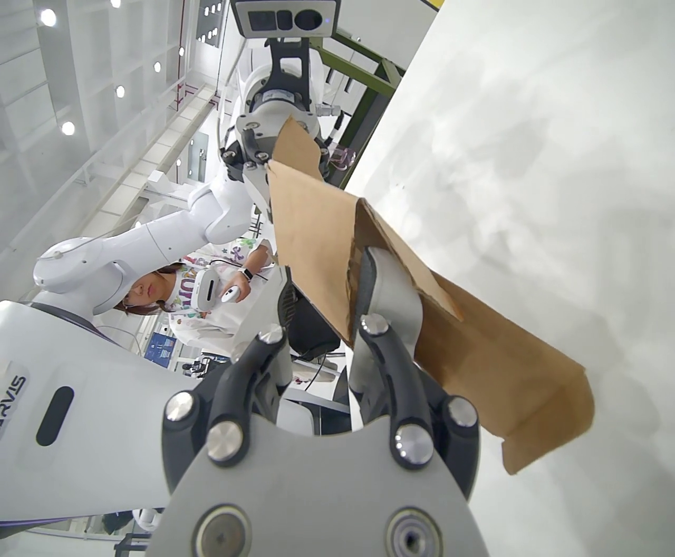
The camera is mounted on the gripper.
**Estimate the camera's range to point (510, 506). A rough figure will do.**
6 inches

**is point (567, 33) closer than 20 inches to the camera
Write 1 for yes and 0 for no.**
1

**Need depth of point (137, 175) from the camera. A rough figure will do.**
213 inches

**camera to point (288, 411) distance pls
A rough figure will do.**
21 inches

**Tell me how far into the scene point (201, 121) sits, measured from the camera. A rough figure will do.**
237 inches

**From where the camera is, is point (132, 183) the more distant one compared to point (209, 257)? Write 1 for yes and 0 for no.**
1

